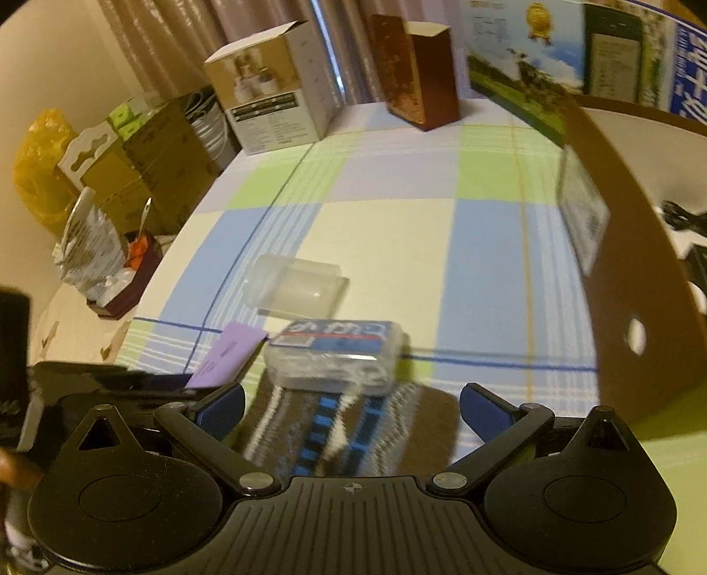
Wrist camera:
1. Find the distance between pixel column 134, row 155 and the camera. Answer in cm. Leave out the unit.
77
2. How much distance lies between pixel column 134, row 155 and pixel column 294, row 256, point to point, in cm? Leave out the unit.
85
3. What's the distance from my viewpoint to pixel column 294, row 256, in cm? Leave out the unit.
32
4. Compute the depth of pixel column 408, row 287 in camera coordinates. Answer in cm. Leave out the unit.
27
